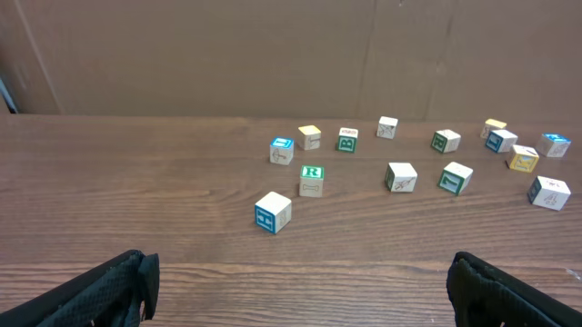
A person facing the same way as the camera: which side of the pale wooden cube at <274, 205> is the half-hidden cube at <456, 177> on for them, right or left? Answer: right
If the pale wooden cube at <274, 205> tows the half-hidden cube at <456, 177> behind it, which way is the pair heading in the image, right or left? Answer: left
